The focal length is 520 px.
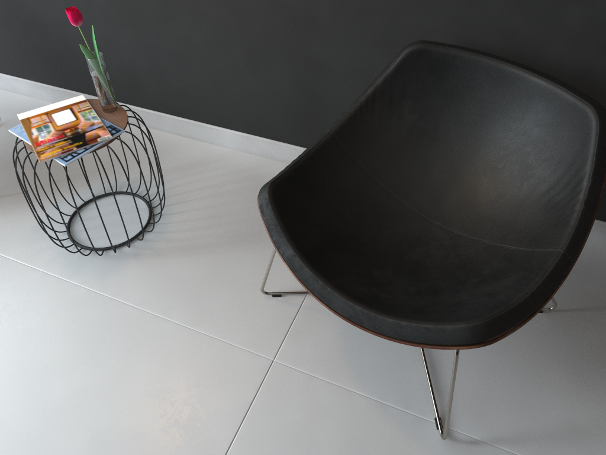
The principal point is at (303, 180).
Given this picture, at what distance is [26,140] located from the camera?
5.33ft

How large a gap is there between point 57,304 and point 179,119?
3.12 feet

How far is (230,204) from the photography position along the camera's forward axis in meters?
2.04

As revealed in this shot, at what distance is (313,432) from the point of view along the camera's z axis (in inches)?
54.1

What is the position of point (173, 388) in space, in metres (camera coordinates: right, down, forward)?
(-0.36, 0.58, 1.47)

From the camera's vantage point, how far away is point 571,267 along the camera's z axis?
1.23 metres

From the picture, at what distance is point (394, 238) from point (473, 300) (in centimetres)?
33

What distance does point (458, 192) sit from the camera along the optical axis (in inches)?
61.1

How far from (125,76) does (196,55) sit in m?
0.43

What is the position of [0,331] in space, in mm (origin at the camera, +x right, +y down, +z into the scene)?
(-937, 466, 1619)

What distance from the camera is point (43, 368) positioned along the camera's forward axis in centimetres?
152

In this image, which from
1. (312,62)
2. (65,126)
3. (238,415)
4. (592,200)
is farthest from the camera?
(312,62)

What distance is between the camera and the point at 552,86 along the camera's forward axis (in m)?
1.38

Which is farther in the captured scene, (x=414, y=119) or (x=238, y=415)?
(x=414, y=119)

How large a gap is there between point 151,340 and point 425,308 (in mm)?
848

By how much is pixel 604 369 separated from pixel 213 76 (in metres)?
1.67

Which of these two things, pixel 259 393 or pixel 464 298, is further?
pixel 259 393

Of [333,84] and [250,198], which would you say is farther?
[250,198]

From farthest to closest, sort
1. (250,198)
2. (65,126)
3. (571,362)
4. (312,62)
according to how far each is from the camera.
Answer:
1. (250,198)
2. (312,62)
3. (65,126)
4. (571,362)

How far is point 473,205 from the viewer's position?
1.51m

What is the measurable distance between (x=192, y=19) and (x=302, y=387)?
1.35 m

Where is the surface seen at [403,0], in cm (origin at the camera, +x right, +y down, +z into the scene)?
(31, -55, 161)

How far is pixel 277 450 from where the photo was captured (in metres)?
1.34
